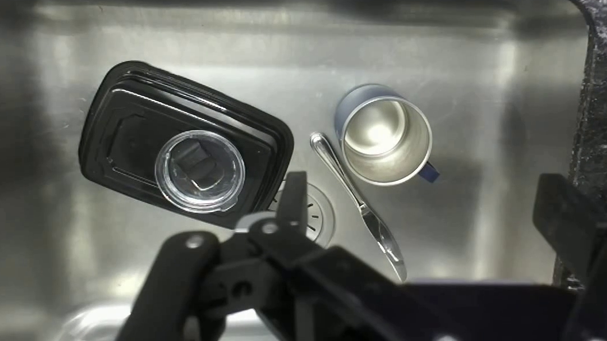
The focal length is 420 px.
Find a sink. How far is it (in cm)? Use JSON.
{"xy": [472, 100], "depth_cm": 50.4}
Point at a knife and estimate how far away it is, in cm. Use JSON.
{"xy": [361, 206], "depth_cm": 51.5}
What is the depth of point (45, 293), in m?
0.469
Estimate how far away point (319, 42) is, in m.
0.472
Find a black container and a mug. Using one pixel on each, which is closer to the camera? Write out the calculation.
Black container: at (122, 140), depth ≈ 42.9 cm
Mug: at (383, 135), depth ≈ 49.5 cm
Comparison: 42.9 < 49.5
Closer to the camera: black container
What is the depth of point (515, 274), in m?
0.508
